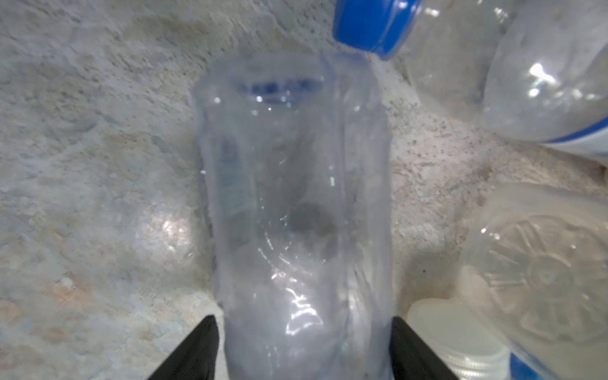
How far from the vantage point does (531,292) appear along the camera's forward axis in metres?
0.096

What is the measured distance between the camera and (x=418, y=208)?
11.7 cm

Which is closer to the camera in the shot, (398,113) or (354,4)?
(354,4)

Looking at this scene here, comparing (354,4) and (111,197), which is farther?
(111,197)

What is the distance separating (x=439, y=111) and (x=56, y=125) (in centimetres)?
14.5

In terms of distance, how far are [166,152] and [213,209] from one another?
0.026 m

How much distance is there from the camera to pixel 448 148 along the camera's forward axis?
11.2 cm

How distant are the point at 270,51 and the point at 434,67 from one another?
67mm

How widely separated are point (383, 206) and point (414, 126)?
35mm

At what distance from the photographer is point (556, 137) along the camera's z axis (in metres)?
0.075

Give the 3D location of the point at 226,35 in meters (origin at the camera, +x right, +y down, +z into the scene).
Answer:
(-0.027, -0.050, 0.086)

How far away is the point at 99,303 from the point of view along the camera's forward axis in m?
0.102

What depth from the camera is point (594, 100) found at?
0.206 feet

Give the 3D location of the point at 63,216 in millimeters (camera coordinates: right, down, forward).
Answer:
(-89, 9, 91)

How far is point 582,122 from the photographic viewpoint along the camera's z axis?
0.222 feet

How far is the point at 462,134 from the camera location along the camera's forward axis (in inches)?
4.38
